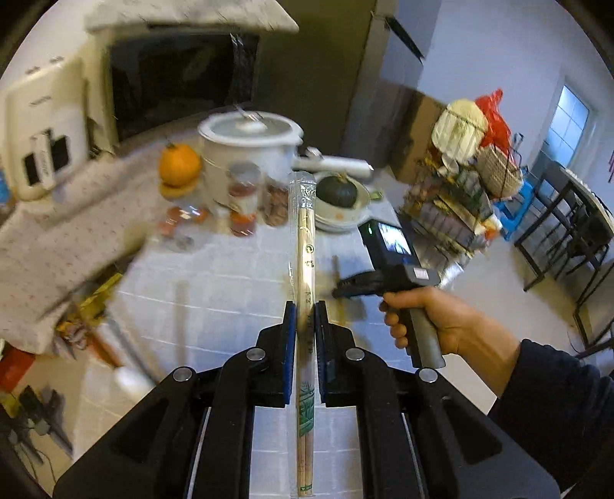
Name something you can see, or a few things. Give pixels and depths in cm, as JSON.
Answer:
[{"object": "table", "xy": [215, 284], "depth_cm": 39.4}]

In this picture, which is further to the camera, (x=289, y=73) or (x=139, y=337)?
(x=289, y=73)

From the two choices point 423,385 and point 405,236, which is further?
point 405,236

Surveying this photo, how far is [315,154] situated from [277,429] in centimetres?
56.8

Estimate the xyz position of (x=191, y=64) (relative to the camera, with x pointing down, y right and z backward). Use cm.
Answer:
(-43.9, -27.2, -37.4)

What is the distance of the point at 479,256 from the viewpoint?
1.050 metres

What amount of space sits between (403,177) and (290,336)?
1.503 m

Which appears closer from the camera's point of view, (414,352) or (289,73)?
(414,352)

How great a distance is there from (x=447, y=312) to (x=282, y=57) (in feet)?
3.027

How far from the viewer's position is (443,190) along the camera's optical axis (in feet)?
1.982

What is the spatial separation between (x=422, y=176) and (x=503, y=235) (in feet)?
4.172

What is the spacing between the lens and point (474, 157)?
478 millimetres

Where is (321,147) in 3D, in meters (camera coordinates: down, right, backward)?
(-0.379, 0.053, -0.812)

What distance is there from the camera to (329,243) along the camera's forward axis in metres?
0.515

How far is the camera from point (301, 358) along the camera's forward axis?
11.1 cm

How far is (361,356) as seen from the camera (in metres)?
0.078

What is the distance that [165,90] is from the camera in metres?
0.372

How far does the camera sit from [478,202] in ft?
1.618
